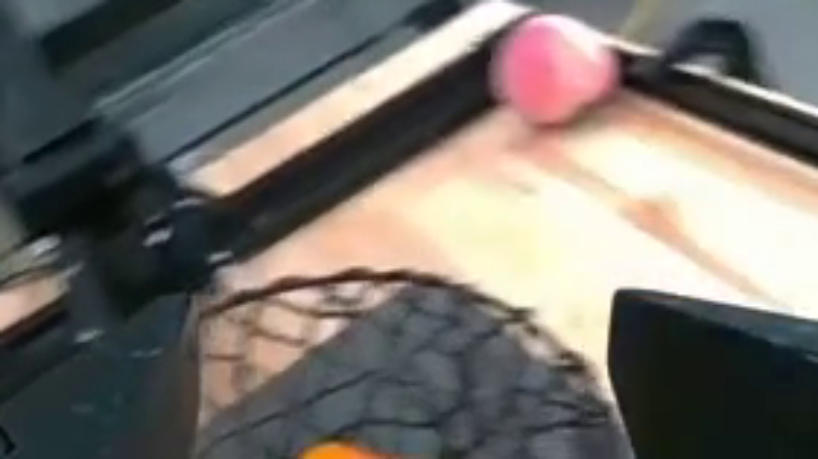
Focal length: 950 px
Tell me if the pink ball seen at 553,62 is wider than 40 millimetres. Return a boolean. true
